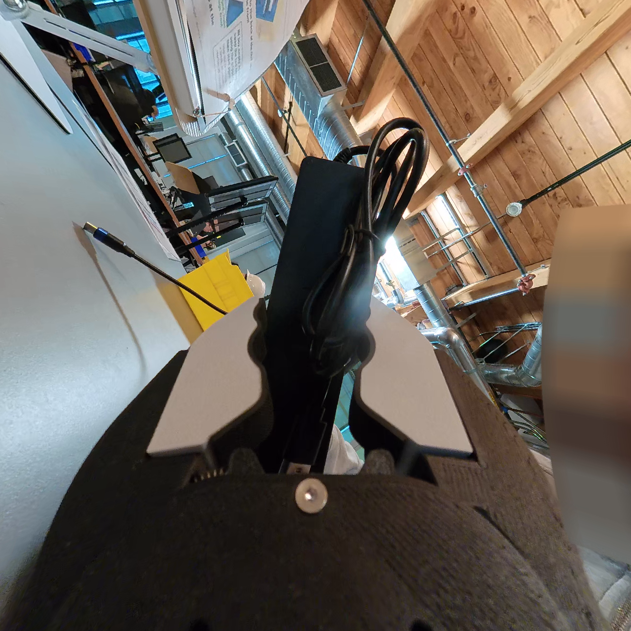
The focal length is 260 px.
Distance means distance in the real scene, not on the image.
Prompt: Tell me the distance between pixel <165, 193> and pixel <148, 114>.
Response: 1.15 metres

Prompt: Tell me the distance between pixel <120, 23> and pixel <104, 390>.
Response: 7.06 metres

Prompt: Tell me the distance between pixel <435, 250> and pixel <359, 56>.
Response: 2.47 metres

Prompt: closest to cam between pixel <120, 23> and pixel <104, 390>?
Response: Pixel <104, 390> is in front.

